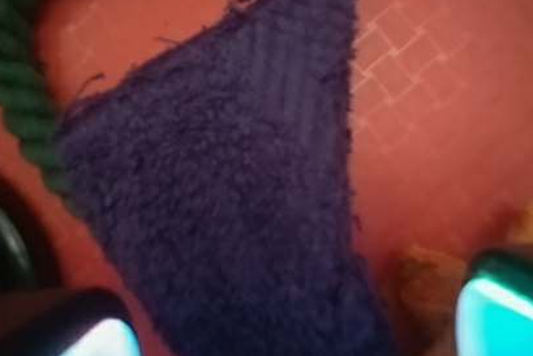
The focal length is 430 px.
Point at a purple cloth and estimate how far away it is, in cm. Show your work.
Location: (205, 167)
Edges: (93, 229), (349, 202)
Size in the image = √((349 - 93)² + (229 - 202)²) = 257 px
Actual size ≈ 5.0 cm
Distance = focal length × actual size / size in the image = 430 × 5.0 / 257 = 8.4 cm
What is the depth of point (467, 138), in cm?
10.3
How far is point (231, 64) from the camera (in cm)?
8.6
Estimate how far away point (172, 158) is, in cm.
8.2
